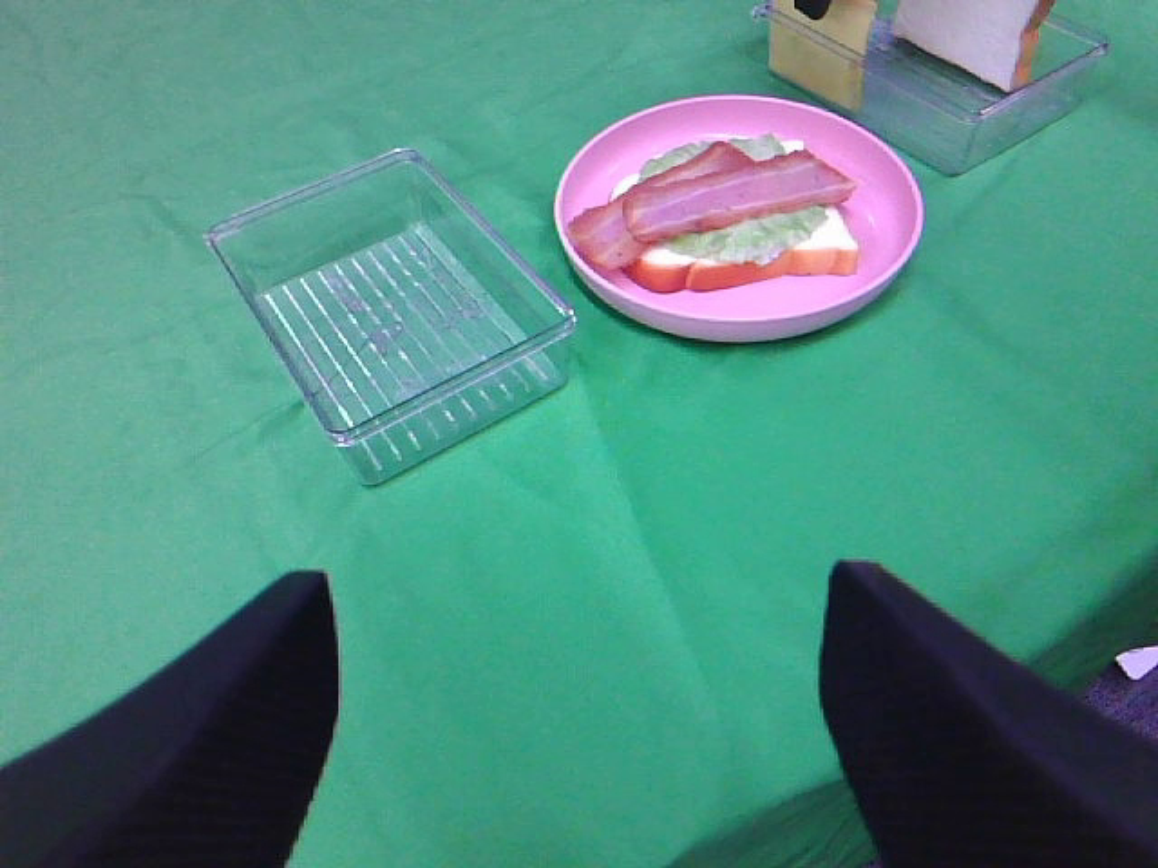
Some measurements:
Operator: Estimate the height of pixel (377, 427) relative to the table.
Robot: Pixel (377, 427) is 1.8 in above the table.
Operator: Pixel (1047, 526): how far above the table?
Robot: Measured up from the table, pixel (1047, 526) is at 0.0 in.
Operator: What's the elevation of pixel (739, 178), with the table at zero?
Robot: Pixel (739, 178) is 1.4 in above the table.
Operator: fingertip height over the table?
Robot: To bring its tips level with the table, the hand must descend 9.8 in.
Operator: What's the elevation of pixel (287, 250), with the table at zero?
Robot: Measured up from the table, pixel (287, 250) is at 0.7 in.
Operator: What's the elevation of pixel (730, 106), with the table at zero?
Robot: Relative to the table, the height of pixel (730, 106) is 1.2 in.
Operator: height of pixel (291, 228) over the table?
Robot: Relative to the table, the height of pixel (291, 228) is 1.2 in.
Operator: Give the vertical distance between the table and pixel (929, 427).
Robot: Relative to the table, the height of pixel (929, 427) is 0.0 in.
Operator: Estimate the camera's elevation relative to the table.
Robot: The camera is 14.2 in above the table.
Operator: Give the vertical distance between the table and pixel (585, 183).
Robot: Relative to the table, the height of pixel (585, 183) is 0.9 in.
